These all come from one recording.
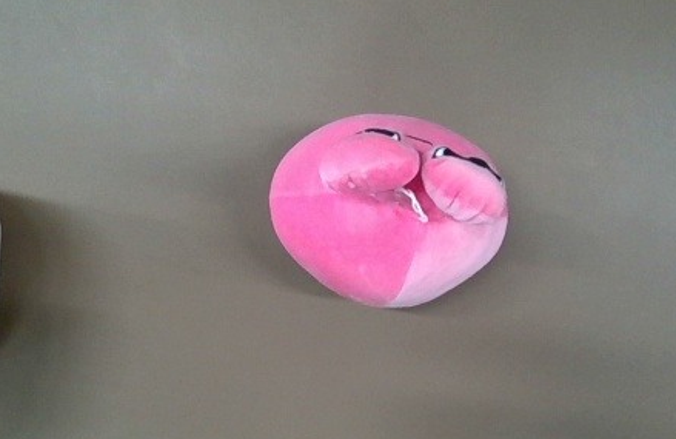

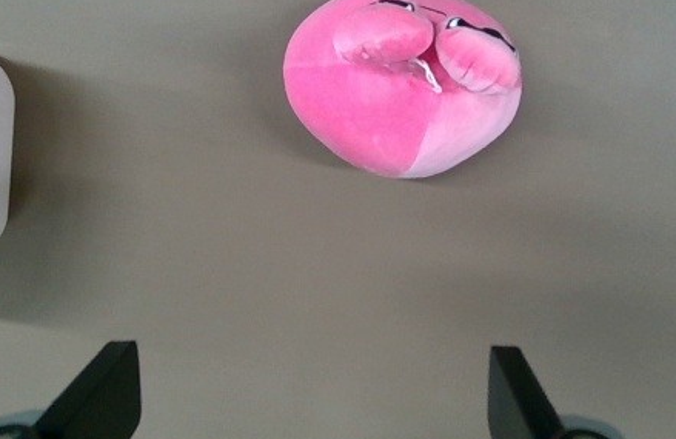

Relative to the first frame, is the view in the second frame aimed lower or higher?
lower
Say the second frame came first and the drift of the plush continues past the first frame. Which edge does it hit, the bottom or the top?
the bottom
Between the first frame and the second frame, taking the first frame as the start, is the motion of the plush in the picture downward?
no
